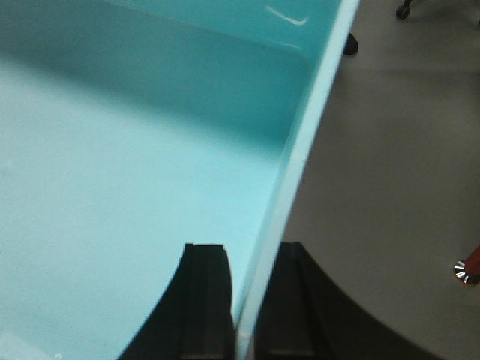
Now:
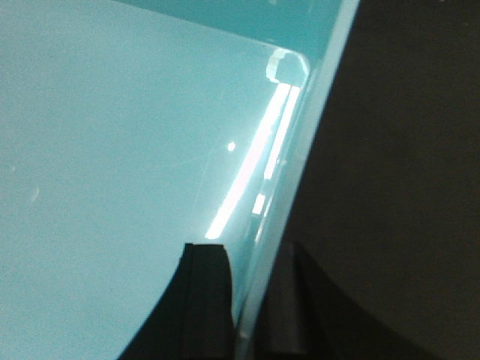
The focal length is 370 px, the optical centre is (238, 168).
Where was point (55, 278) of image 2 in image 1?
[64, 277]
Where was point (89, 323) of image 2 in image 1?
[97, 321]
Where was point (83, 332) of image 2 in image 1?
[91, 330]
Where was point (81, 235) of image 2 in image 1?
[89, 236]
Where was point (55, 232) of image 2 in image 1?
[63, 233]
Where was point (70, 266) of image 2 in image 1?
[79, 266]
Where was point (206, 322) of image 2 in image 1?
on the gripper
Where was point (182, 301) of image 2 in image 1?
on the gripper
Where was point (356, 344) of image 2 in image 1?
on the gripper
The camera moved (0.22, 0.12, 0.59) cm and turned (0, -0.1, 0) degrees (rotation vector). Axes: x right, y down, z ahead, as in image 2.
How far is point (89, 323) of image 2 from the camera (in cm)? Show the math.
In image 1: (97, 321)
Lens distortion: small
Without the rotation = (97, 321) rotated by (0, 0.1, 0) degrees = (98, 321)
Disparity in x = 98 − 89 = 9 px, too small to triangulate
Estimated depth ≈ 19.6 cm
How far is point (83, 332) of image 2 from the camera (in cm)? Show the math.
In image 1: (91, 330)
Lens distortion: small
Without the rotation = (91, 330) rotated by (0, 0.1, 0) degrees = (92, 330)
Disparity in x = 92 − 83 = 9 px, too small to triangulate
Estimated depth ≈ 19.5 cm
